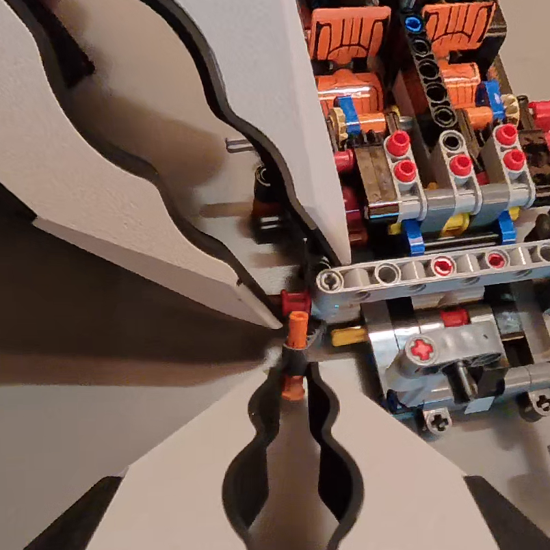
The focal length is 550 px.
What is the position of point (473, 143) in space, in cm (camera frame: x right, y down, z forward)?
(5.8, -3.5, 17.5)

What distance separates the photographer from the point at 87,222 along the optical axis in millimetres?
124

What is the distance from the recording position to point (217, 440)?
98mm

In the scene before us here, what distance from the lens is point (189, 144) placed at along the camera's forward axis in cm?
19.5

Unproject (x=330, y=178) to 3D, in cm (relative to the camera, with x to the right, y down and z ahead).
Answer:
(1.3, -2.0, 14.1)

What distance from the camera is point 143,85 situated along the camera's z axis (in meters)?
0.204

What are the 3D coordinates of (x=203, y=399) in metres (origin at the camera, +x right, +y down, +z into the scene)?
(-0.020, 0.036, 0.153)

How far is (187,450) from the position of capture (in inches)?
3.77

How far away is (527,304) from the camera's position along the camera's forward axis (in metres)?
0.169

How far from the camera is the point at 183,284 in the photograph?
0.138 meters

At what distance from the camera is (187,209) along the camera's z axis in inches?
7.22

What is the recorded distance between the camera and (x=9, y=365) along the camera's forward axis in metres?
0.151
